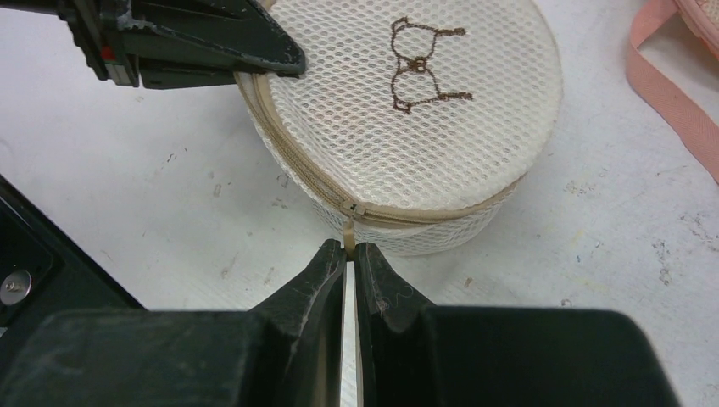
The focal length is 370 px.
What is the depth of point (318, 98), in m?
0.17
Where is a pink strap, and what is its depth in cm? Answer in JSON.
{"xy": [685, 116], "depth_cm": 25.8}
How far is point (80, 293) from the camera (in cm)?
30.6
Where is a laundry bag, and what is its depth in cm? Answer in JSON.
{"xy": [408, 129], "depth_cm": 16.9}
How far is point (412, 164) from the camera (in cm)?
16.3
